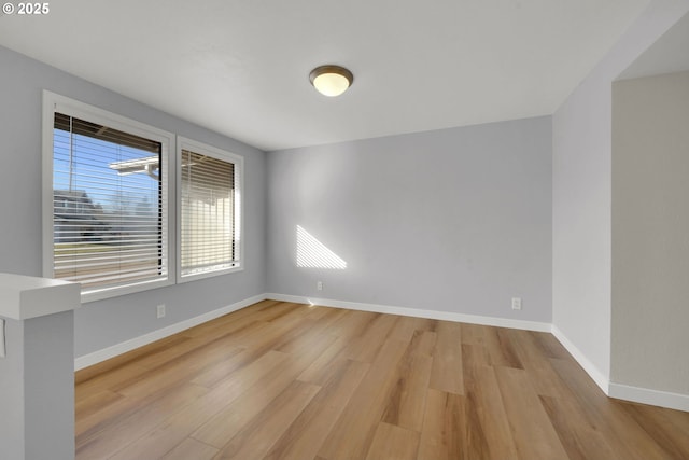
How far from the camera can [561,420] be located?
168 cm

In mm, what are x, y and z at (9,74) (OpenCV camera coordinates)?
(-2361, -1091, 1928)

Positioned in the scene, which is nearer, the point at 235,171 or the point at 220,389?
the point at 220,389

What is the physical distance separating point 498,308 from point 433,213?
53.5 inches

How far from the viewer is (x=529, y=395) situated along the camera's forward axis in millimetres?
1927

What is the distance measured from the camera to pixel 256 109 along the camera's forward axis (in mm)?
2906

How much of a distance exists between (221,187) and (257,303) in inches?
71.5

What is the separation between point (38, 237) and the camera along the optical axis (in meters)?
2.05

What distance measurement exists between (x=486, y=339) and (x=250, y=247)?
3336 millimetres

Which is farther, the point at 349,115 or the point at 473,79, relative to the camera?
the point at 349,115

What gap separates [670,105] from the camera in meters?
1.81

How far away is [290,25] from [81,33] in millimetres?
1384

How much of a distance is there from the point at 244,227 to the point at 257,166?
1.01 m

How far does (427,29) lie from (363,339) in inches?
106

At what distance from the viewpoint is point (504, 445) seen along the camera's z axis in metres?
1.49

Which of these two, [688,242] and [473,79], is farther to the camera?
[473,79]

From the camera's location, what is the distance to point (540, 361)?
7.91ft

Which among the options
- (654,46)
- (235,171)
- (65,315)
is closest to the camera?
(65,315)

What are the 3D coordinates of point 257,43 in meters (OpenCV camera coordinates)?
(-0.60, -1.28, 1.88)

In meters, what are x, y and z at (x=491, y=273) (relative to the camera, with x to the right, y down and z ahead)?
(1.75, 0.51, 3.26)

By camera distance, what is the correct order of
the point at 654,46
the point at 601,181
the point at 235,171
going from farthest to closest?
the point at 235,171, the point at 601,181, the point at 654,46

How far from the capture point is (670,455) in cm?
143

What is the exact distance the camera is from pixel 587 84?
7.42ft
